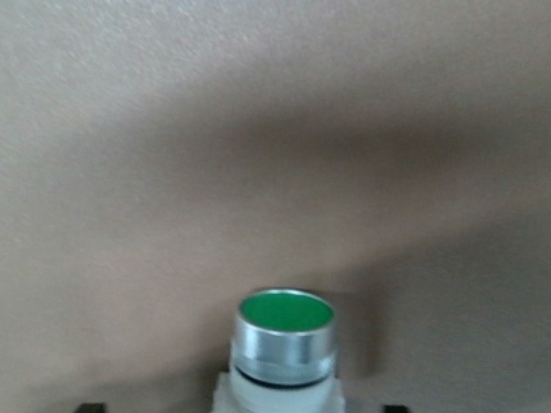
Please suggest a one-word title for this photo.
Button
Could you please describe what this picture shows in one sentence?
A silver cylindrical piece with a green top, resembling a push button, sits on a white base in front of a plain brownish-grey surface with soft shadows.
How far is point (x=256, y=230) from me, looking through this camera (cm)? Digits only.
14.7
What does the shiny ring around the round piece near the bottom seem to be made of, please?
Silver-coloured metal
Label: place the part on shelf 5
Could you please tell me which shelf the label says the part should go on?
Shelf 5
